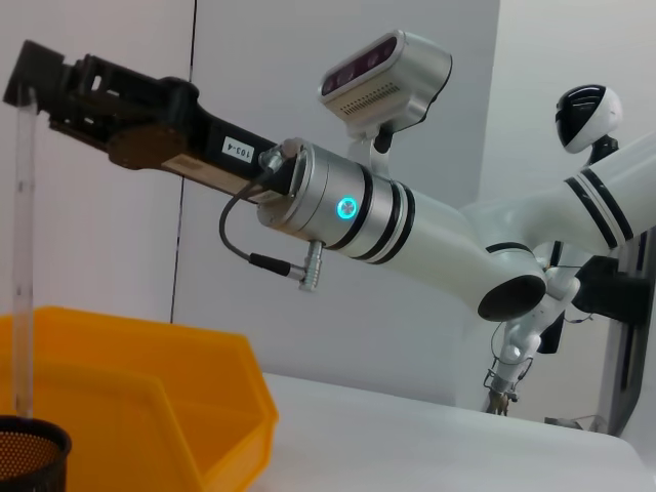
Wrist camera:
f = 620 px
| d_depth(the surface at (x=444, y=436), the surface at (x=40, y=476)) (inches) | 14.6 |
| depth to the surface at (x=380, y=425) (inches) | 25.8 |
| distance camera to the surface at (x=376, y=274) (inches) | 31.3 |
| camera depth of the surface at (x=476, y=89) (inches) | 29.9 |
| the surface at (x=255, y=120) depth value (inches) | 32.6 |
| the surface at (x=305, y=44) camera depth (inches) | 31.8 |
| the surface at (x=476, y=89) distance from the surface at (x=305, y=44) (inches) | 8.8 |
